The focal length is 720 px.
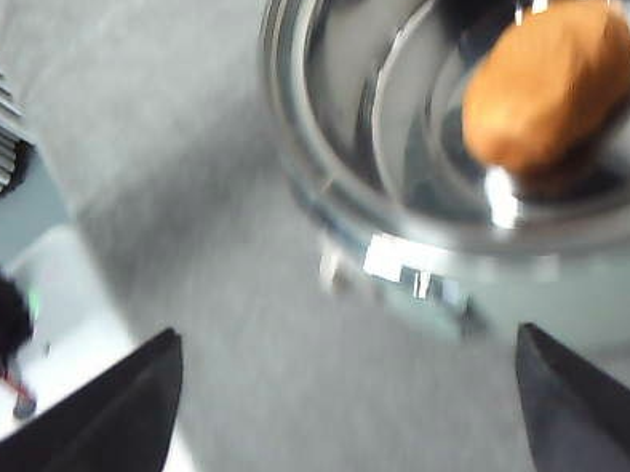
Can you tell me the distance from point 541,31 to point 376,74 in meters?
0.109

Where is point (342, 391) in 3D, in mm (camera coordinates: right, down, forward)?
(15, 84, 403)

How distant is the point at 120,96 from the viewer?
22.03 inches

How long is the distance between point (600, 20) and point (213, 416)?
0.975 feet

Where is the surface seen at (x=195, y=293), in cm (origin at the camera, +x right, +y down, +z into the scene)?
(-7.5, 3.6, 46.6)

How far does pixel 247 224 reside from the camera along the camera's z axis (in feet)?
1.535

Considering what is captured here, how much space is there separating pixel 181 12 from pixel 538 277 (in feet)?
1.353

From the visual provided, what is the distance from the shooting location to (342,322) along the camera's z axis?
41.7 cm

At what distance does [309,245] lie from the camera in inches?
17.45

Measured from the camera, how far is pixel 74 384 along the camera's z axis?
1.577 ft

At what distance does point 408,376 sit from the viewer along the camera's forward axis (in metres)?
0.390

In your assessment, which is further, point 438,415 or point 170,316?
point 170,316

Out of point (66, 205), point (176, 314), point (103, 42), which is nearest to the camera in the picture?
point (176, 314)

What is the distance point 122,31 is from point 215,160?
0.556ft

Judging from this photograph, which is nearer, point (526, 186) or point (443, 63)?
point (526, 186)

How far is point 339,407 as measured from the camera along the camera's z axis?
400 millimetres

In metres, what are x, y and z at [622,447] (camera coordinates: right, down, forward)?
(0.036, 0.025, 0.086)

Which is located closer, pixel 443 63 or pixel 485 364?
pixel 485 364

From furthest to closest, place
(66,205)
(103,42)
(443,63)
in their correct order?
(103,42) > (66,205) > (443,63)

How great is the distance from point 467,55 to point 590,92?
0.350ft

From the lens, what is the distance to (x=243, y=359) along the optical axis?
0.435 meters

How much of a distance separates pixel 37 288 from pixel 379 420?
0.892ft

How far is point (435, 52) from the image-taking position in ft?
1.323
